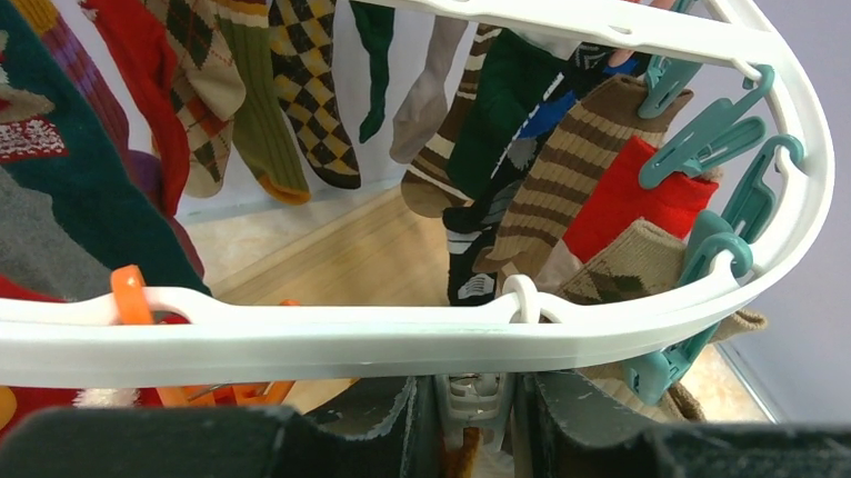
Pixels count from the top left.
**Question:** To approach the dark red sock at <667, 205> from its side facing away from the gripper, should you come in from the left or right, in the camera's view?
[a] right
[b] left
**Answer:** [a] right

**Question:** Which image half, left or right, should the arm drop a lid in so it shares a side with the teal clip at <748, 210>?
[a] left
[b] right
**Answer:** [b] right

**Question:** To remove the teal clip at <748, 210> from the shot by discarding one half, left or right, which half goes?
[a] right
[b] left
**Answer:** [a] right

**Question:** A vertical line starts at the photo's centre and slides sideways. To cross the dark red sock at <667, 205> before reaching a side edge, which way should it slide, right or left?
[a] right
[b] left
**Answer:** [a] right

